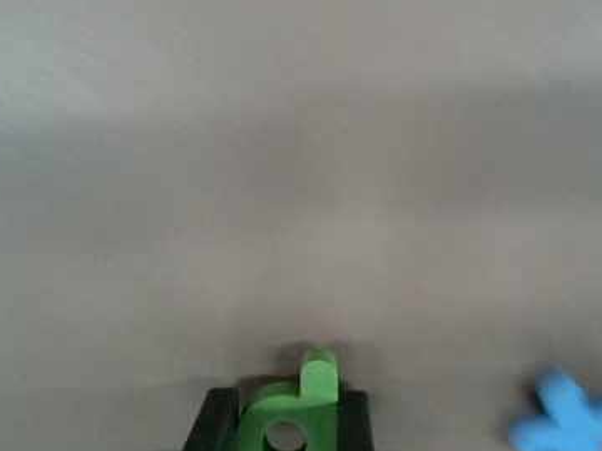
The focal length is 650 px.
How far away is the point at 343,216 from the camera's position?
0.513 ft

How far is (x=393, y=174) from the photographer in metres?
0.154

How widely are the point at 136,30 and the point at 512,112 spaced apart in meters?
0.090

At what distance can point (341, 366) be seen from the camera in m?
0.163

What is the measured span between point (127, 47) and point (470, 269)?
3.84 inches

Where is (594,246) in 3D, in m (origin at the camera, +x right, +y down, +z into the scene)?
(0.071, 0.005, 0.153)

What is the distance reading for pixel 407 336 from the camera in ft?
0.526

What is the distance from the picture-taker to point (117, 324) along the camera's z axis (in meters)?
0.165

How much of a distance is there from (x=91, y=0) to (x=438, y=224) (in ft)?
0.321

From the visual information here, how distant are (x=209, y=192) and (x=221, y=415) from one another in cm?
5.2

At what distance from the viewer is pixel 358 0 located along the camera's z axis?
14.8cm

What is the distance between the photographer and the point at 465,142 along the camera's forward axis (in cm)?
15.1

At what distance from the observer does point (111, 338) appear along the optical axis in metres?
0.166

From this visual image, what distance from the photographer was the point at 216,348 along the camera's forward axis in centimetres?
16.5

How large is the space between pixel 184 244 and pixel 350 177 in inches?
1.72

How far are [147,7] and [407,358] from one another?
10.5 cm

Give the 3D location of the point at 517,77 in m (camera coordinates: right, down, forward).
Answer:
(0.050, -0.034, 0.148)

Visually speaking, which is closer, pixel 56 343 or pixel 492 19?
pixel 492 19

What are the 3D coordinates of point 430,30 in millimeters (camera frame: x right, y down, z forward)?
(30, -45, 147)
